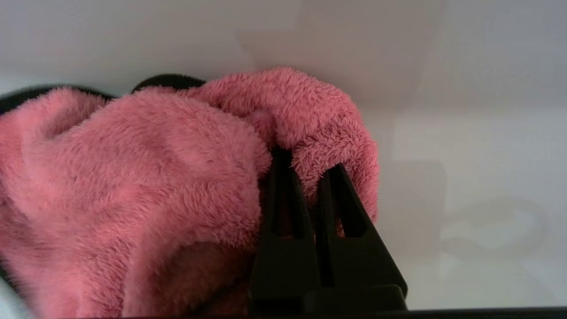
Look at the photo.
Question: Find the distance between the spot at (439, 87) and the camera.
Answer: roughly 0.123 meters

